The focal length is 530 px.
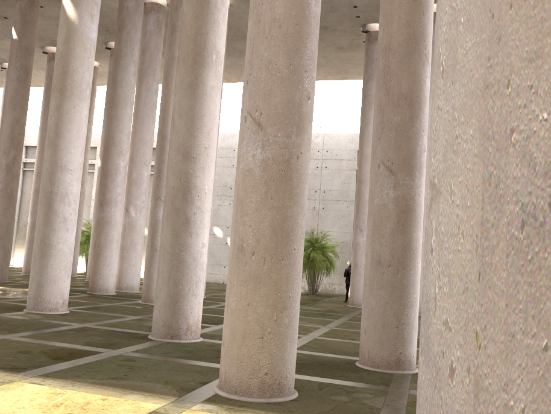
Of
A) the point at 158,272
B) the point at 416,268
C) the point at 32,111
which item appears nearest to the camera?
the point at 416,268

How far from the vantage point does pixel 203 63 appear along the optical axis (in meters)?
8.92

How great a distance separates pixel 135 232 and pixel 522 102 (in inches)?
715

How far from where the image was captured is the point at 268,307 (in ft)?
17.4

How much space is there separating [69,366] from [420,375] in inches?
224

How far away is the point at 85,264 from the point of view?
28.4 m

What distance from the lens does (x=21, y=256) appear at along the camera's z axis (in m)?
32.3

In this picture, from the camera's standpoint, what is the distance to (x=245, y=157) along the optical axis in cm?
560

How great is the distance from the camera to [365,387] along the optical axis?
6197mm

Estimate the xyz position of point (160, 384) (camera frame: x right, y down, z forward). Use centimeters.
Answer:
(-122, 186, 561)

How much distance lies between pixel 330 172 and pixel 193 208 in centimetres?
1935

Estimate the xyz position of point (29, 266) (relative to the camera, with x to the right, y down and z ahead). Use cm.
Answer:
(-1100, 266, 2393)

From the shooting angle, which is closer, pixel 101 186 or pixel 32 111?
pixel 101 186

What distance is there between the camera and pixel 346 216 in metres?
27.0

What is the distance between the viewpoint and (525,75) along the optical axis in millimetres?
1099

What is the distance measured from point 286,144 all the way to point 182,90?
3.99 m

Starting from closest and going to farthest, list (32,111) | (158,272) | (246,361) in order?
(246,361) < (158,272) < (32,111)

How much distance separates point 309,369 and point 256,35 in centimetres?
422

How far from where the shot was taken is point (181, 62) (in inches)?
354

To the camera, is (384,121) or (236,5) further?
(236,5)

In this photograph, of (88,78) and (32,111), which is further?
(32,111)

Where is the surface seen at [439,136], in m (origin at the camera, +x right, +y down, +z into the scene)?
(0.41, -0.17, 1.33)

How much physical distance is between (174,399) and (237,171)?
2362 millimetres
